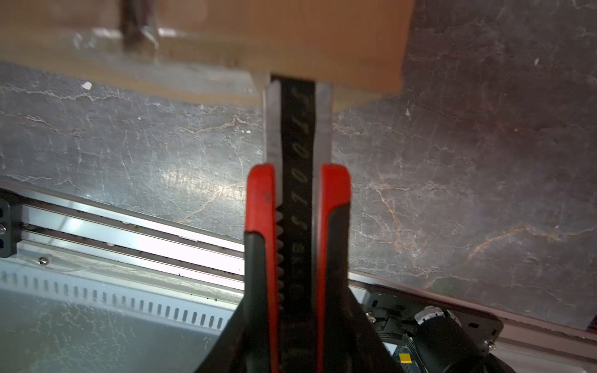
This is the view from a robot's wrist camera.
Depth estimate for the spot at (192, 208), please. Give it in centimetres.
Somewhere near 23.8 cm.
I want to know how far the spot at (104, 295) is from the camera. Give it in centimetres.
That's 25.7 cm.
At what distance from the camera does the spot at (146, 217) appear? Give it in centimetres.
Somewhere near 23.9 cm.
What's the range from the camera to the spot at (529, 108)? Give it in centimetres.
Close to 22.9 cm.
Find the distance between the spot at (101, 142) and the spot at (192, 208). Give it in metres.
My estimate is 0.109 m.
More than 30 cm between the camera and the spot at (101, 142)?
No.
